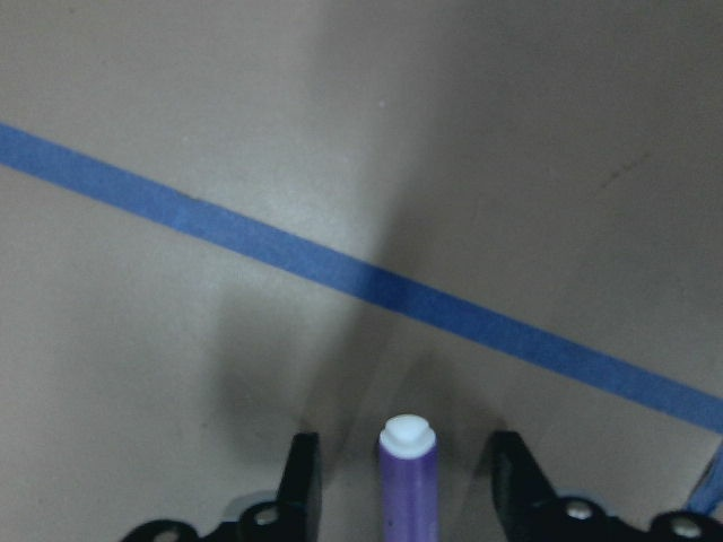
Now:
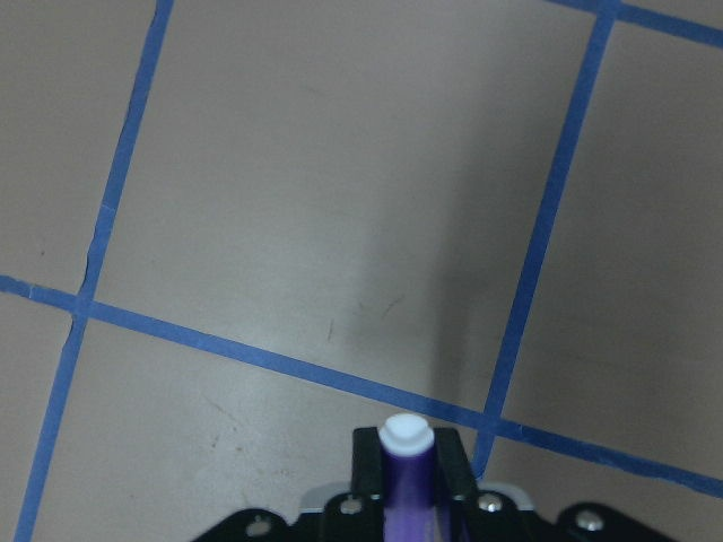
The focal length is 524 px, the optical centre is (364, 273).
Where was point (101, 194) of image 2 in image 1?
out of view
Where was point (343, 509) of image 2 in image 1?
on the gripper
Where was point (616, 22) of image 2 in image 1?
out of view
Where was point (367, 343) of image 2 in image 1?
[546, 253]
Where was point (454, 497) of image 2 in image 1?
on the gripper
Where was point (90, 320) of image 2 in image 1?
out of view
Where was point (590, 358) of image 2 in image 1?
out of view
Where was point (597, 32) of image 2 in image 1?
out of view
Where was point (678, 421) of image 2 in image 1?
out of view
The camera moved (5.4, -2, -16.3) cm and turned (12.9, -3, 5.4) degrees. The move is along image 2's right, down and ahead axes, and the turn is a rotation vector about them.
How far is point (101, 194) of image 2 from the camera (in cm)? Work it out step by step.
Match in image 1: out of view, so can't triangulate
Estimated depth ≈ 30.0 cm
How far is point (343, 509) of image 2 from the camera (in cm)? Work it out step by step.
Match in image 1: it moves with the camera, so can't triangulate
Estimated depth ≈ 11.3 cm
